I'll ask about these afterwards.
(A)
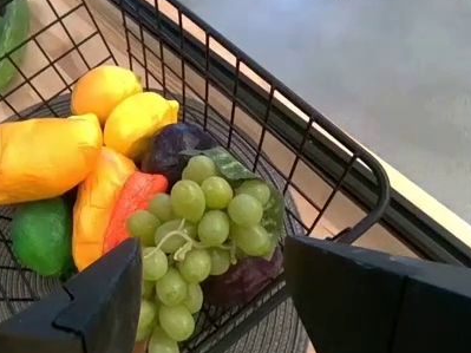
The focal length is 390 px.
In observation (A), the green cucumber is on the left.
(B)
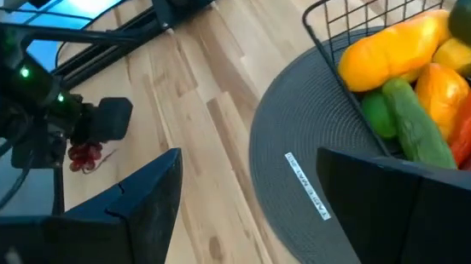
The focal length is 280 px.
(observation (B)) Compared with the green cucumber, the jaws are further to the left in the image.
